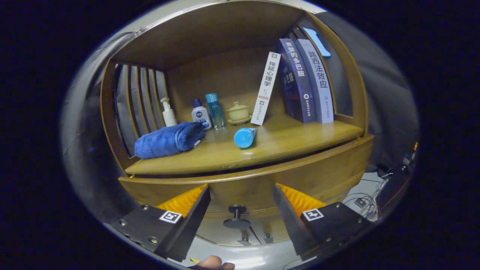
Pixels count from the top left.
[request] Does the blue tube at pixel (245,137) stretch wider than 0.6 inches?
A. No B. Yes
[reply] B
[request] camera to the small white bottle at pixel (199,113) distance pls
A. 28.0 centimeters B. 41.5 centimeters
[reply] B
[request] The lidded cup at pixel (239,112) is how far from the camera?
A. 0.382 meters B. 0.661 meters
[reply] A
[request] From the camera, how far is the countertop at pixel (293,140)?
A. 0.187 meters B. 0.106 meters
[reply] A
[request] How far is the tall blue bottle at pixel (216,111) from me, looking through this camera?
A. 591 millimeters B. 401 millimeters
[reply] B
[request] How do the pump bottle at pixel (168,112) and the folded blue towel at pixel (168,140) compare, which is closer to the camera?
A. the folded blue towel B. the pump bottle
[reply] A
